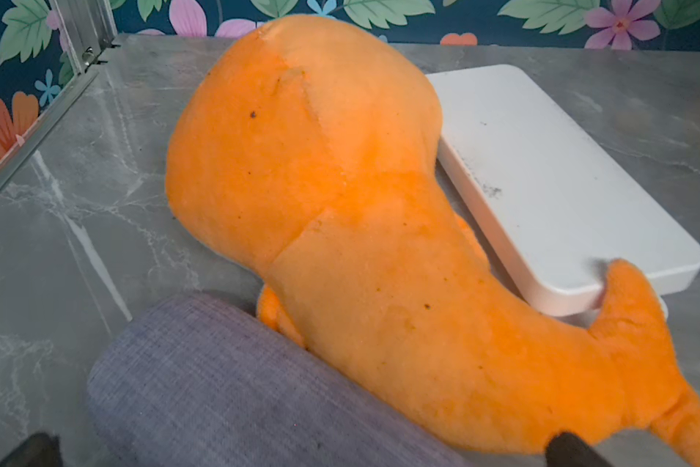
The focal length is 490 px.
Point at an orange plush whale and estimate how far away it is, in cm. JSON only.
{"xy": [355, 232], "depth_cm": 17.6}
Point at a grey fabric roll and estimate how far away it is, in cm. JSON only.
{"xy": [277, 459], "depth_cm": 14.6}
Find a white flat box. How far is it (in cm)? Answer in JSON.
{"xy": [558, 184], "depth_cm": 20.5}
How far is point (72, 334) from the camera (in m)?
0.222
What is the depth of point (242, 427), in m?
0.154
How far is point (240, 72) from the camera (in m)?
0.212
